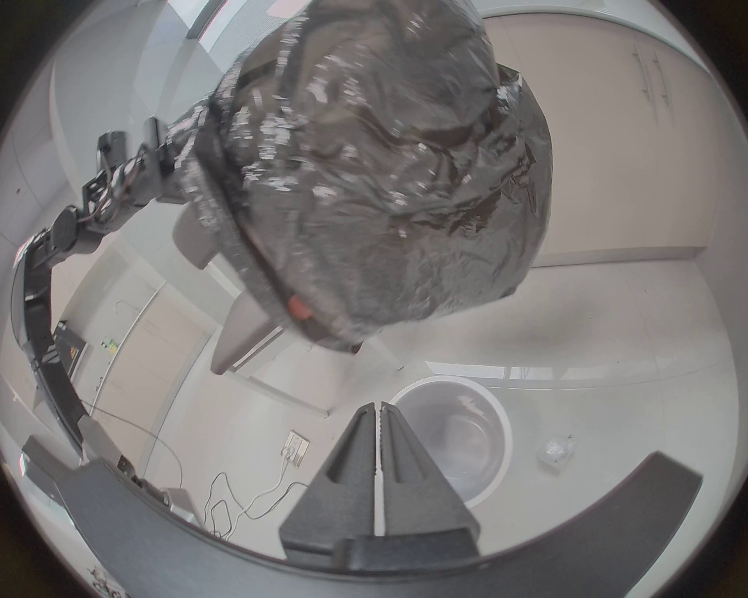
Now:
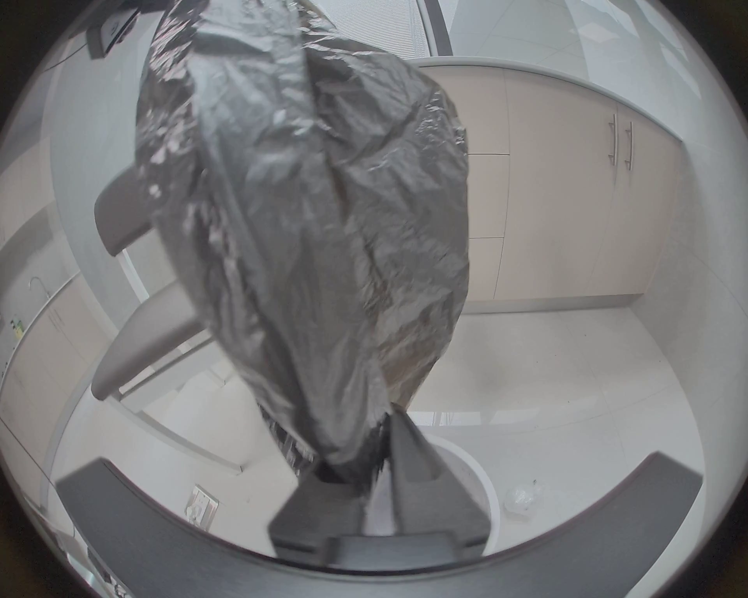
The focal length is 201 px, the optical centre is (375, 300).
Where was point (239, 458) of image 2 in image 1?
[326, 404]
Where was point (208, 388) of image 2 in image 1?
[297, 353]
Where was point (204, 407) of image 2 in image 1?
[296, 368]
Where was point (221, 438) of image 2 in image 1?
[311, 392]
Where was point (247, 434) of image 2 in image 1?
[332, 386]
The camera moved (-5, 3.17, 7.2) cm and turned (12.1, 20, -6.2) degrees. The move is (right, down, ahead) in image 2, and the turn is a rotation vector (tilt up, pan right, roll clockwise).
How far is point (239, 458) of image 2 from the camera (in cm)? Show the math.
Match in image 1: (326, 404)
Lens distortion: too large to triangulate
Depth by eye ~ 41.1 cm
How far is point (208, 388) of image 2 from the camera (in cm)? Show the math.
Match in image 1: (297, 353)
Lens distortion: too large to triangulate
Depth by eye ~ 62.5 cm
